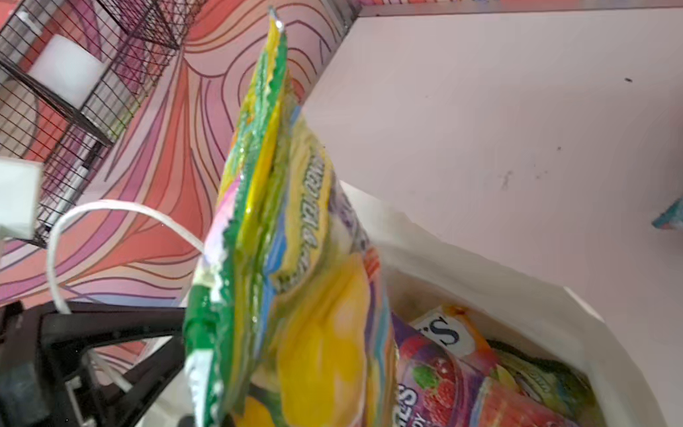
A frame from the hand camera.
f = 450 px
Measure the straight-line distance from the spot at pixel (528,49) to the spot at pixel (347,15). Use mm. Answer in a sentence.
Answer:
In the real scene, the spot at pixel (528,49) and the spot at pixel (347,15) are separated by 310 mm, point to point.
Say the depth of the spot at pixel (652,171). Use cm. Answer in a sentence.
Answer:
The distance from the camera to the spot at pixel (652,171) is 47.3 cm.
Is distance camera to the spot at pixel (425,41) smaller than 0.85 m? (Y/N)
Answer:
Y
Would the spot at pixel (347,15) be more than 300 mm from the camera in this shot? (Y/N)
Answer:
Y
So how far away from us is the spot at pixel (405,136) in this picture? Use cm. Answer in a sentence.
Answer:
Seen from the camera, the spot at pixel (405,136) lies at a depth of 59.7 cm.
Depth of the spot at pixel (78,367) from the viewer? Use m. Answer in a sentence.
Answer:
The distance between the lens and the spot at pixel (78,367) is 0.184 m.
